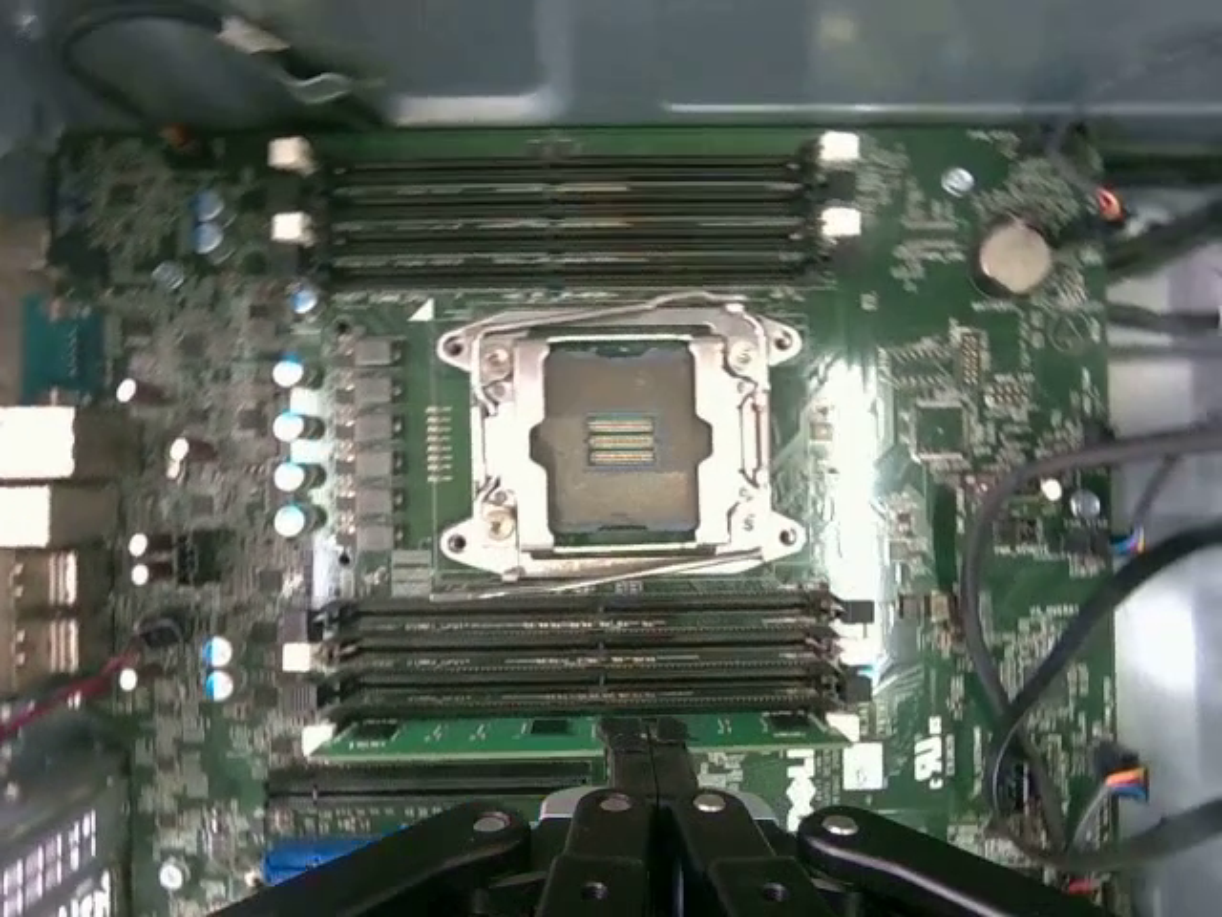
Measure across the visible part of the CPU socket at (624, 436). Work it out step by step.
True size: about 8.3 cm
Edges: (471, 440), (767, 433)
Apparent size = sqrt((767 - 471)^2 + (440 - 433)^2) = 296 px
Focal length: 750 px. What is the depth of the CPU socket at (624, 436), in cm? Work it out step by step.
Distance from the camera = focal length * true size / apparent size = 750 * 8.3 / 296 = 21.0 cm
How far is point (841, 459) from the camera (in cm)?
21.7
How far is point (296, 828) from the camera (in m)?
0.21
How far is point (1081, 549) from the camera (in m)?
0.21
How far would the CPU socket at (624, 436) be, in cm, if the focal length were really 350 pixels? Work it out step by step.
Distance from the camera = focal length * true size / apparent size = 350 * 8.3 / 296 = 9.8 cm
